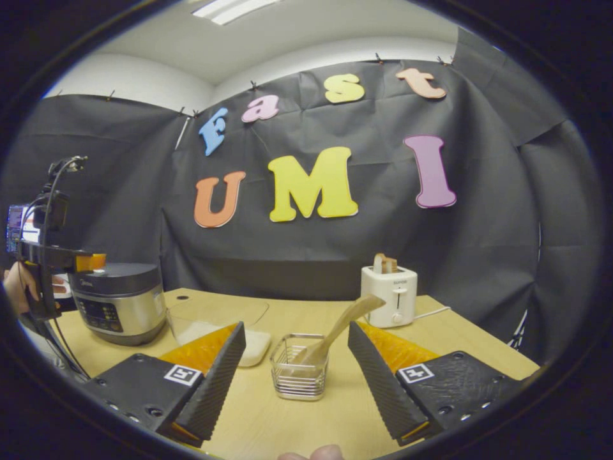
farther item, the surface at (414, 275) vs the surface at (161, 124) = the surface at (161, 124)
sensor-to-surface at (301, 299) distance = 30.7 inches
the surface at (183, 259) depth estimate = 39.4 inches
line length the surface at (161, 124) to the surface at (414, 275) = 66.2 inches
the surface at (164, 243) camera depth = 40.9 inches
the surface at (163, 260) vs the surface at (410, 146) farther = the surface at (163, 260)
